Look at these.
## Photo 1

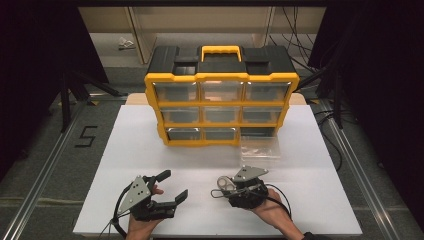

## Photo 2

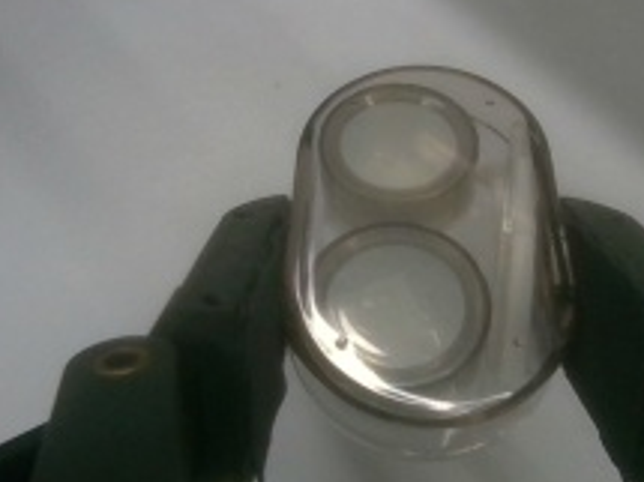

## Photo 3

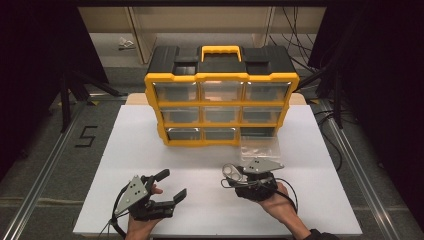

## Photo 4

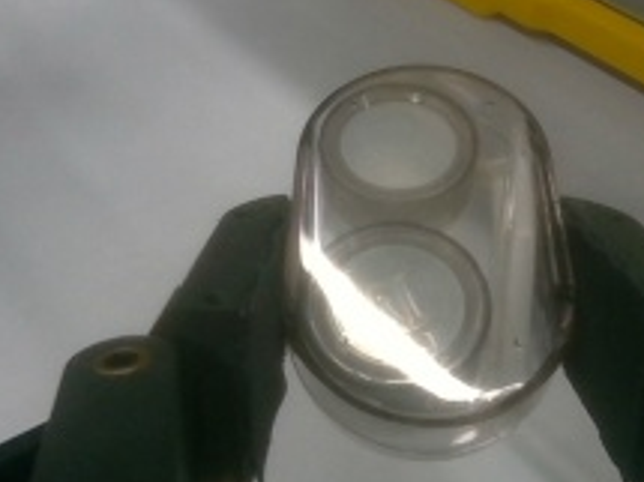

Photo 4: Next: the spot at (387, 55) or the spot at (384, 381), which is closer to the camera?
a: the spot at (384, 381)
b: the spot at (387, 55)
a
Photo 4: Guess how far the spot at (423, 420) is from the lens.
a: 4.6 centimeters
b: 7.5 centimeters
b
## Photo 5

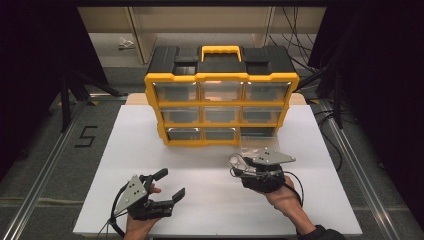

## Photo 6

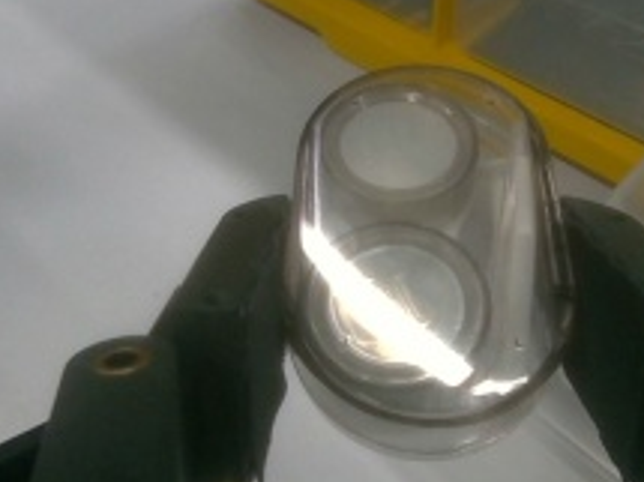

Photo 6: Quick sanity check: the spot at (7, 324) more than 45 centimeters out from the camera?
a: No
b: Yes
a
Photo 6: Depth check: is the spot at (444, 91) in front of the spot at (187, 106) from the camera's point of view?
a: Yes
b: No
a
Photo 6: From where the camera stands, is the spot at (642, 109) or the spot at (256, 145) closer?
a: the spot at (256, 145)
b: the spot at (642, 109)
b
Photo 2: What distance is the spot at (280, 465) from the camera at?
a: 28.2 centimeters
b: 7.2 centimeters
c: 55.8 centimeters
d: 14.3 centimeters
d
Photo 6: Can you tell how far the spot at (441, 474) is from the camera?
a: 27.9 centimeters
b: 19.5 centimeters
b
